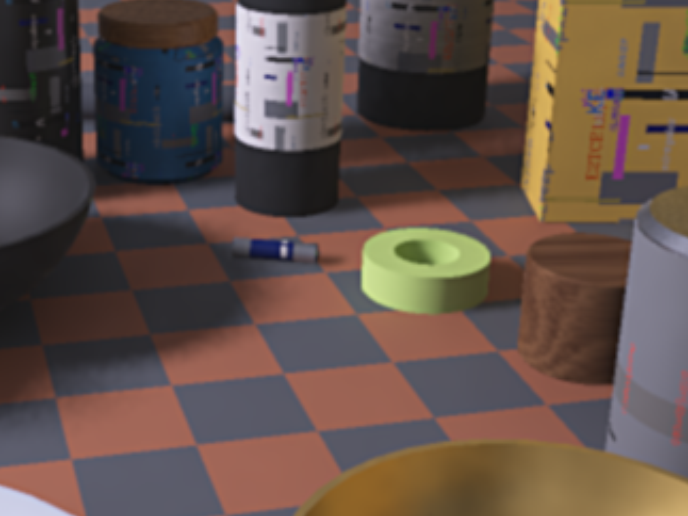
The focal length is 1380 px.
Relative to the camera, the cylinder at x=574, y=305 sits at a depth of 59.9 centimeters.
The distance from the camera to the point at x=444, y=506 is 46.1 centimeters.
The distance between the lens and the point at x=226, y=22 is 118.9 centimeters.
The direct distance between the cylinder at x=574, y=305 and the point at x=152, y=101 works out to 30.1 centimeters.
